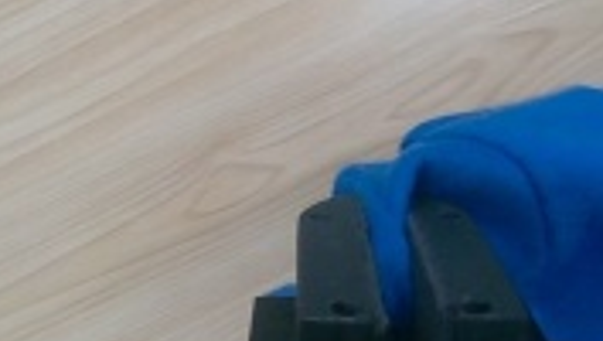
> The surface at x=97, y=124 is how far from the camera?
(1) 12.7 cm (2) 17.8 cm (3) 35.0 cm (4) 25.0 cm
4
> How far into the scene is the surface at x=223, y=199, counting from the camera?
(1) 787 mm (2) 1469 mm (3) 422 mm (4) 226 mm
4
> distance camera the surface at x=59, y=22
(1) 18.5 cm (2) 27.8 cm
2
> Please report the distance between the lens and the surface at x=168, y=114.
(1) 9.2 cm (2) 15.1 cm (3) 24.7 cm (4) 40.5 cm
3
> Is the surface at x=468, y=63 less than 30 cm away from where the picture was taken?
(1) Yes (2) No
1
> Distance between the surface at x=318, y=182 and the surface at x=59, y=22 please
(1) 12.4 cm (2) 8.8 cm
1
